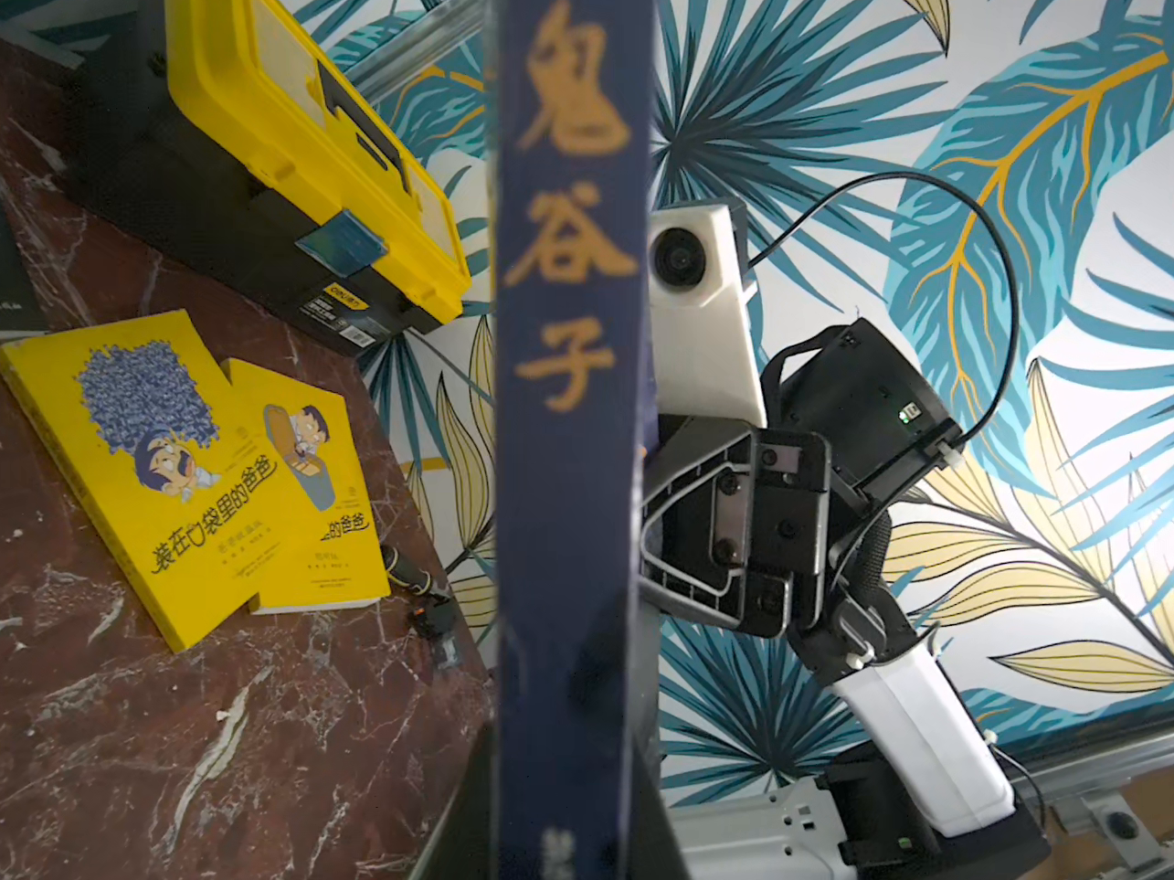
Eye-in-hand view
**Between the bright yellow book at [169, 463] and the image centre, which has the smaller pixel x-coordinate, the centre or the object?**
the object

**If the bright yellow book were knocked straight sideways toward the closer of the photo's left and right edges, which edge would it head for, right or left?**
left

